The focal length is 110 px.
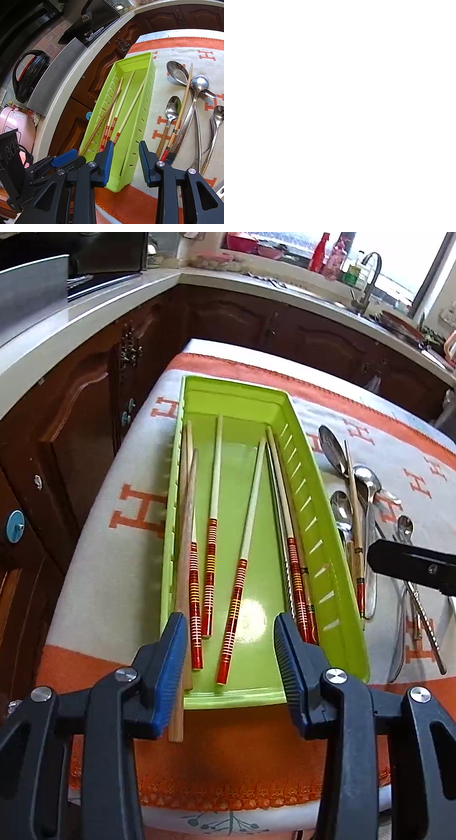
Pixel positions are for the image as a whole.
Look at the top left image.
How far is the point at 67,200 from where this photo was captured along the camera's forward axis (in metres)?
0.053

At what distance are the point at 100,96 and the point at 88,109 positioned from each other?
0.662 ft

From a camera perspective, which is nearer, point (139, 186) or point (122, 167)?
point (139, 186)

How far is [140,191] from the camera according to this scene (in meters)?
0.140

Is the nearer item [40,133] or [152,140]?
[152,140]

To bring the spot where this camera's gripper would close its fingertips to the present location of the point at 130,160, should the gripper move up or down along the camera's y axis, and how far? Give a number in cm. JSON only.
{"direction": "down", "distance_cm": 3.1}

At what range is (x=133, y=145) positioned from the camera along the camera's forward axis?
15.5 centimetres

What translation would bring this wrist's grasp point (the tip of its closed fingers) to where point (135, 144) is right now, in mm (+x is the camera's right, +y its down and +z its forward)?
(19, 9, 36)

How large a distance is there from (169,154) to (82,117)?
360 mm

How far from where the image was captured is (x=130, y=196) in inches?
5.74

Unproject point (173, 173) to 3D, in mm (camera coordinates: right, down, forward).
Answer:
(44, 46, 58)

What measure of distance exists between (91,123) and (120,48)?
1.585 ft

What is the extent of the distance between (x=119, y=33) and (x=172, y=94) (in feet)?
1.736

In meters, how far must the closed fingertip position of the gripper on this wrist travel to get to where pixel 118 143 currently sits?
0.092

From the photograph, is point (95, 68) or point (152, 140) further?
point (95, 68)

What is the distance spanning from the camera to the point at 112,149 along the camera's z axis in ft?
0.351

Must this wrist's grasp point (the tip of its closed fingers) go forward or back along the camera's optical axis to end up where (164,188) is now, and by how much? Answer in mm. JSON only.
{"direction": "back", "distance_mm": 78}

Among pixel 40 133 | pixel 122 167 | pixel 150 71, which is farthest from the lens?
pixel 40 133

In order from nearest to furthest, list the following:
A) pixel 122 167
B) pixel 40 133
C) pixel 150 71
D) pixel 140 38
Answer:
pixel 122 167, pixel 150 71, pixel 40 133, pixel 140 38

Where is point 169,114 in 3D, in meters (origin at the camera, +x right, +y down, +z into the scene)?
(0.103, 0.003, 0.170)

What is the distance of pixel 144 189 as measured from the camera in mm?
138

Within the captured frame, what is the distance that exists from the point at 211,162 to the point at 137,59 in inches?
11.27

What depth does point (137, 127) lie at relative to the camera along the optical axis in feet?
0.548

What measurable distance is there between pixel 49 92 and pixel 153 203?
443 millimetres

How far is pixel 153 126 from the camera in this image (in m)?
0.186

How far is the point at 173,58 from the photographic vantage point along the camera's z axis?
223 millimetres

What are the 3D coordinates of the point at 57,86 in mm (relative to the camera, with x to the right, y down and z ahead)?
(-217, -101, 365)
